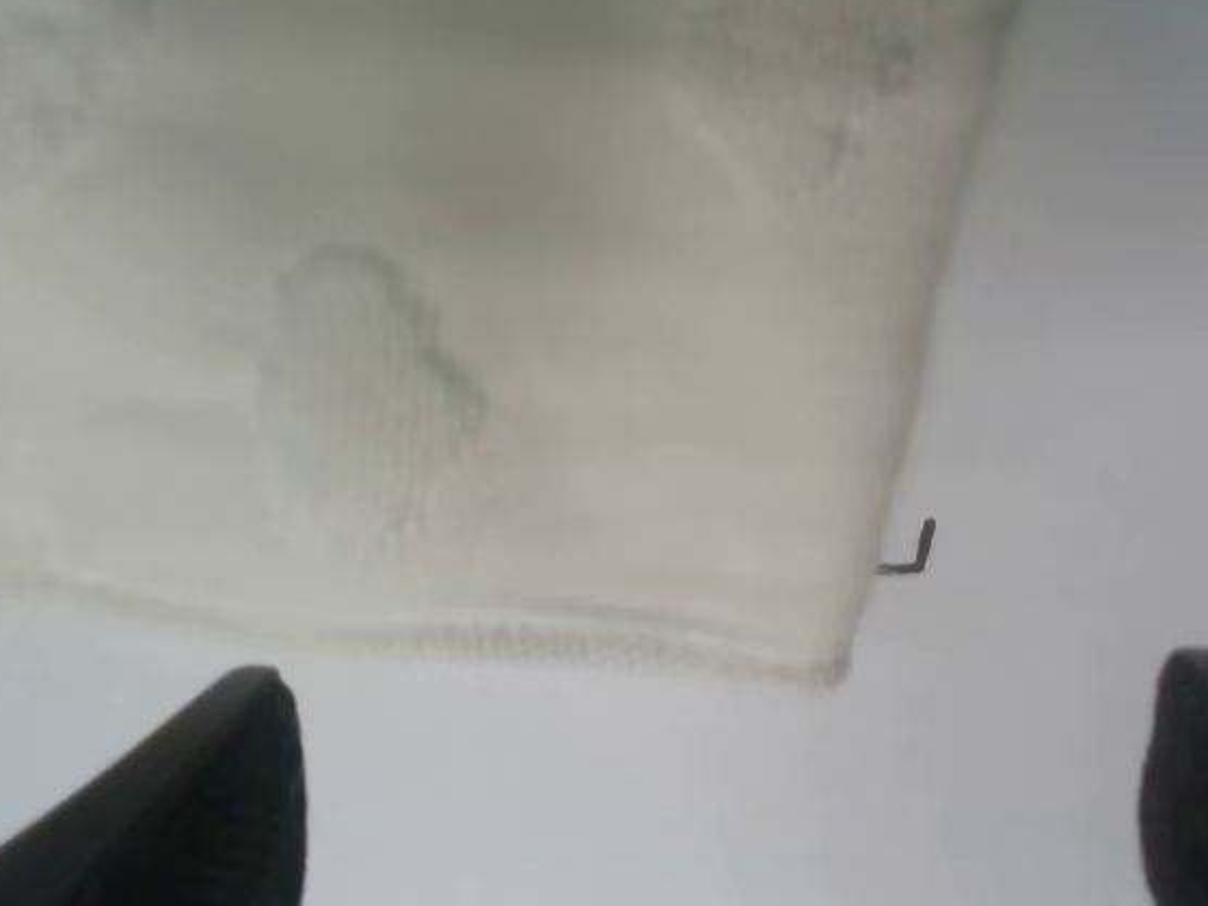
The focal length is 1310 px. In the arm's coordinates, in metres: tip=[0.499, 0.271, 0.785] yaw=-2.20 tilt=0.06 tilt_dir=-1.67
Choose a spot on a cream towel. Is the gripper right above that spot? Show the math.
Cream towel: at (467, 236)
Where the gripper would land: (674, 483)
Gap right in the picture ≈ -0.024 m
Gap up in the picture ≈ 0.035 m
Picture right, in the arm's axes = (cos(yaw), sin(yaw)) = (cos(-2.20), sin(-2.20)) = (-0.589, -0.808)
Picture up, in the arm's axes = (-sin(yaw), cos(yaw)) = (0.808, -0.589)
Move = gap right × picture right + gap up × picture up = -0.024 × (-0.589, -0.808) + 0.035 × (0.808, -0.589) = (0.042, -0.001) m
Goal = tip + move = (0.499, 0.271) + (0.042, -0.001) = (0.541, 0.270) m
Length of the move = √(0.042² + (-0.001)²) = 0.042 m
Lined up (within 0.02 m)? 0.042 ≥ 0.02, so no
